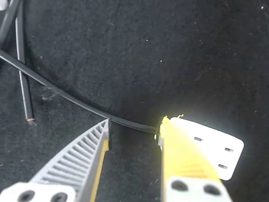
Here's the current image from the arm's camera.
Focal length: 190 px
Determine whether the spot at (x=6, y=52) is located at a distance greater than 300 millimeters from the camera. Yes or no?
No

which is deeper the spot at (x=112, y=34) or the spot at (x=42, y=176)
The spot at (x=112, y=34)

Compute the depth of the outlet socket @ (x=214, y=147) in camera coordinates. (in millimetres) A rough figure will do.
Around 124 millimeters

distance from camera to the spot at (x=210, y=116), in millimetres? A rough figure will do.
Around 144 millimeters

